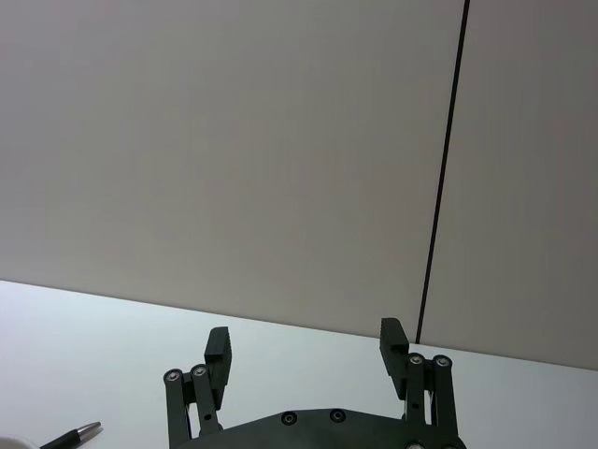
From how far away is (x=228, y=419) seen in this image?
12.61 inches

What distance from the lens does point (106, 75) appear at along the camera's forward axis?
1.298 ft

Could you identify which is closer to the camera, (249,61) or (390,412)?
(390,412)

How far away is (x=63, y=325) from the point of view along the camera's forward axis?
43.4 centimetres

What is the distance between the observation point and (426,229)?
36.4 centimetres

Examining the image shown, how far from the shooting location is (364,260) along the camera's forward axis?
39.2cm

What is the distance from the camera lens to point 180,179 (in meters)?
0.416

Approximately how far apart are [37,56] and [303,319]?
0.424m

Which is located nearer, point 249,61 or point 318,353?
point 249,61

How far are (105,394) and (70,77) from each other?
339mm

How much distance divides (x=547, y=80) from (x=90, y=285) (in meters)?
0.567

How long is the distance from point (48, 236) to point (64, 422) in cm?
27.1

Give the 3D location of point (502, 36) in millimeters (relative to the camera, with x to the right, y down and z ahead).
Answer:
(165, -151, 293)

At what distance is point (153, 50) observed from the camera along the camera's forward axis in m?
0.373

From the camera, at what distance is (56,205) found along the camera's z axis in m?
0.473

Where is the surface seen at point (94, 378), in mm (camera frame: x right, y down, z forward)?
(-201, 152, 361)

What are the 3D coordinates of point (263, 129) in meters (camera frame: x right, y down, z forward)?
(-0.034, -0.096, 0.373)

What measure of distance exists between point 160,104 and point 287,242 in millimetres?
202

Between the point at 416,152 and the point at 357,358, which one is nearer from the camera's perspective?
the point at 416,152

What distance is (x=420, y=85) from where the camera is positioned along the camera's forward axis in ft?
1.054

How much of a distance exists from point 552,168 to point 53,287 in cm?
61.8
